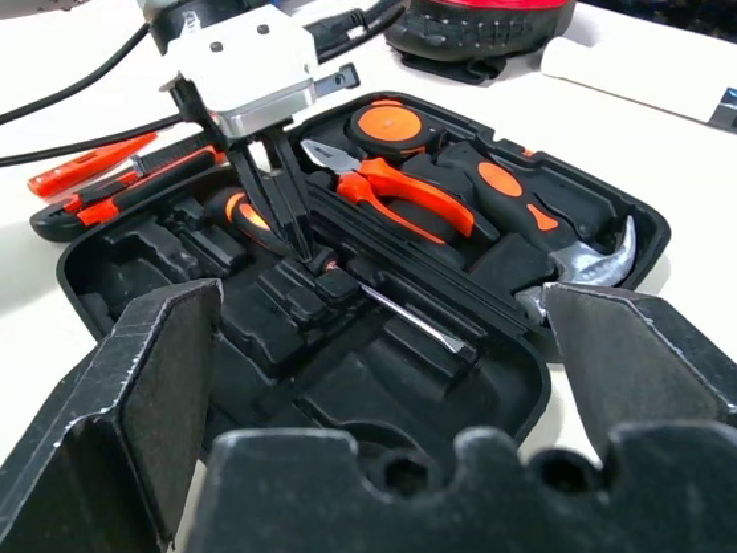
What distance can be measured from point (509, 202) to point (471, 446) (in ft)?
0.86

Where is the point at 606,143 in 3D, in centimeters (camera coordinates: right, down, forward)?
(17.8, -9.9, 40.2)

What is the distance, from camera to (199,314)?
8.8cm

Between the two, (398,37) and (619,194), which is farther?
(398,37)

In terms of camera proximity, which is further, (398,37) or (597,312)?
(398,37)

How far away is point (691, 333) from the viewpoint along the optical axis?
69 mm

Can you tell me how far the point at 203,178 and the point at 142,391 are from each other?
0.27m

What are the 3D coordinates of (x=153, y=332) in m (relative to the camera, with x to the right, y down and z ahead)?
(-0.028, 0.007, 0.069)

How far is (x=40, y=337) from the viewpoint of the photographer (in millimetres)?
269

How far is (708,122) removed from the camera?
0.42 m

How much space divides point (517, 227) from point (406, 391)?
11.5 centimetres

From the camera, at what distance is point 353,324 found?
261mm

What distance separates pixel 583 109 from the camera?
434 millimetres

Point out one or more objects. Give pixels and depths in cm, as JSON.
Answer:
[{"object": "screwdriver", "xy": [395, 305], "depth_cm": 26.2}]

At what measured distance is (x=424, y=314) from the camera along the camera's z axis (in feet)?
0.84

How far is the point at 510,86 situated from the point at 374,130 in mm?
173

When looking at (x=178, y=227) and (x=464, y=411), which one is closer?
(x=464, y=411)

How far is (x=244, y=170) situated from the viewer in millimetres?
241
